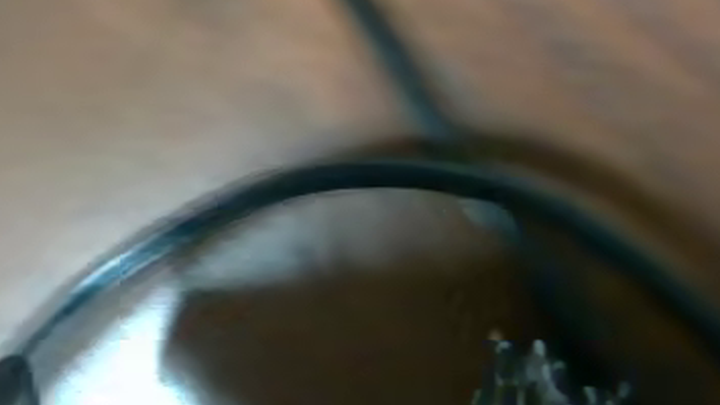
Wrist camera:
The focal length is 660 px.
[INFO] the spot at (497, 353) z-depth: 0.104 m
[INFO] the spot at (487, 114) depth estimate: 0.104 m
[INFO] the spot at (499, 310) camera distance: 0.104 m
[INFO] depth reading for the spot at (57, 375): 0.118 m
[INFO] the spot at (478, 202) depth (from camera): 0.104 m
